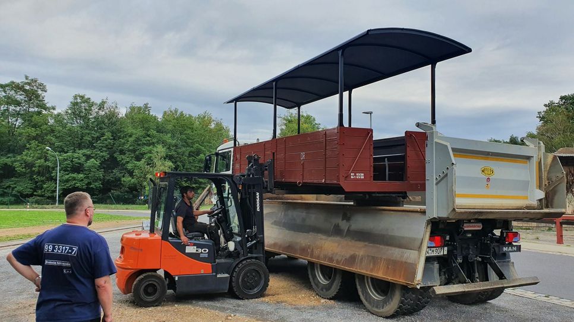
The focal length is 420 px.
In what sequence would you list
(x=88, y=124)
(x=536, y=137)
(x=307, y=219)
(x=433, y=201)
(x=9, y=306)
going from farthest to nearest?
(x=88, y=124)
(x=536, y=137)
(x=307, y=219)
(x=9, y=306)
(x=433, y=201)

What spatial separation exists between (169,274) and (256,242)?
1548mm

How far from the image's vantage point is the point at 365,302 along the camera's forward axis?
254 inches

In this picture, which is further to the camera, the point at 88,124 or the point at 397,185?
the point at 88,124

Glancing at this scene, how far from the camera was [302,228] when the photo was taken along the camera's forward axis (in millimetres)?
8547

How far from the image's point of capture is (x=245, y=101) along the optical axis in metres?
11.2

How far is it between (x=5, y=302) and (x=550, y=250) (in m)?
14.3

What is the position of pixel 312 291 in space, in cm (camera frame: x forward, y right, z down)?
(788, 48, 243)

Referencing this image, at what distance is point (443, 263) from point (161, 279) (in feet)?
14.0

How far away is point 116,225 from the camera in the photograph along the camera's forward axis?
21.8 m

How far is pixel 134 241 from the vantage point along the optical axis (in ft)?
21.7

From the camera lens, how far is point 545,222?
18.6 meters

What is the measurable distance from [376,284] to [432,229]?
1.28m

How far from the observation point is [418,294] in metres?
5.87

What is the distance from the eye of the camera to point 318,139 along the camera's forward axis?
6.78 meters

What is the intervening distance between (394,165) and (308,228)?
2.12 meters

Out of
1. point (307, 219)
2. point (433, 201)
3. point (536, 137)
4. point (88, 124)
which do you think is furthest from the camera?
point (88, 124)

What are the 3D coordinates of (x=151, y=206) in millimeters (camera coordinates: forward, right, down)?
(6973, -2235, 743)

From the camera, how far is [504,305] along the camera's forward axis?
701cm

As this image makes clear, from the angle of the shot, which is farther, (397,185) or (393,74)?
(393,74)

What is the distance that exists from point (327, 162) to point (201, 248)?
2.50 meters

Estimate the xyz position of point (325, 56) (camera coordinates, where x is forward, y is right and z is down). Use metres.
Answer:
(7.17, 0.66, -1.78)

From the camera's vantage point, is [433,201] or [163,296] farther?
[163,296]
